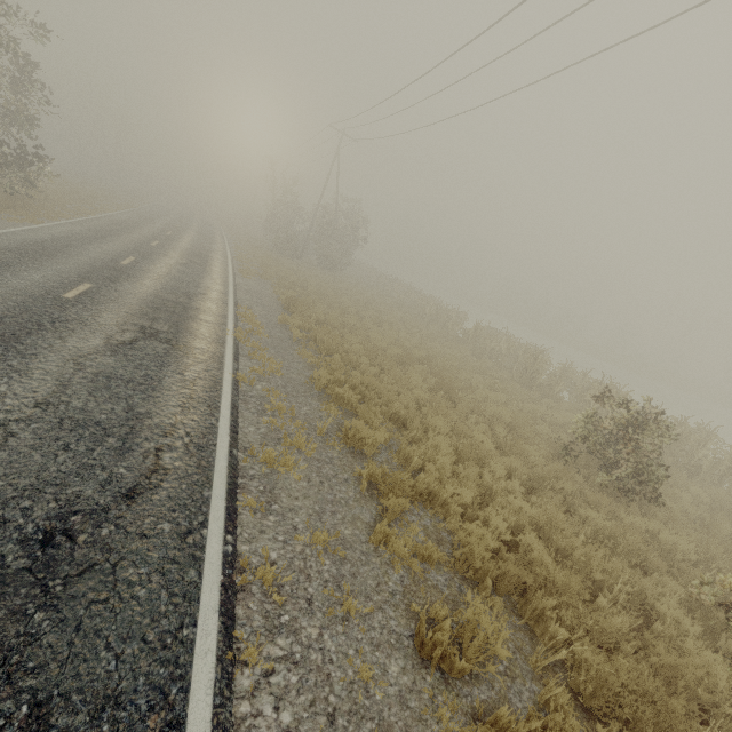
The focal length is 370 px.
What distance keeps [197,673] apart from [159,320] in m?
8.10

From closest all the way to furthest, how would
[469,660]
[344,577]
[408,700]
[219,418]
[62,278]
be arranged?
[408,700]
[469,660]
[344,577]
[219,418]
[62,278]

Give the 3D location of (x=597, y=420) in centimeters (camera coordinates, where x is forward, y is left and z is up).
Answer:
(917, -580, -136)

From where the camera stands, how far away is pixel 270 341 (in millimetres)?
11133

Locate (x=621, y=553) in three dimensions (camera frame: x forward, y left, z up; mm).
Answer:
(6406, -4474, -3273)

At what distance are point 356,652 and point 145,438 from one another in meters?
3.72

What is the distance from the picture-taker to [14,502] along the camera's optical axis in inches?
139

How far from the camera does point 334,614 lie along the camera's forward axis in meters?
3.80

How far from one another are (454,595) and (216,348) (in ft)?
23.5

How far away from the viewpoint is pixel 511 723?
3.09 m

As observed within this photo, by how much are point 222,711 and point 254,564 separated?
1346mm

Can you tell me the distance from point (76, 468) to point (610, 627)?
6.67m

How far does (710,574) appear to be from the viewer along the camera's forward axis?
6918mm

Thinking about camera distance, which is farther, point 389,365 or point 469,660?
point 389,365

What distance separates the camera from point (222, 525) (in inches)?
165

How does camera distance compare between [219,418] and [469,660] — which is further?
[219,418]

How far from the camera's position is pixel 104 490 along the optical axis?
402cm

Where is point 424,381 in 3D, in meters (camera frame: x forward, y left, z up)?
(12.49, -2.01, -0.53)

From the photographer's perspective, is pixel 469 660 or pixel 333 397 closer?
pixel 469 660

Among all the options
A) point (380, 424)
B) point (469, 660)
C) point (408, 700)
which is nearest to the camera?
point (408, 700)

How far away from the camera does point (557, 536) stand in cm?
601

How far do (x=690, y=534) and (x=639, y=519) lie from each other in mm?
1028

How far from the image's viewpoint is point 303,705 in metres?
3.00
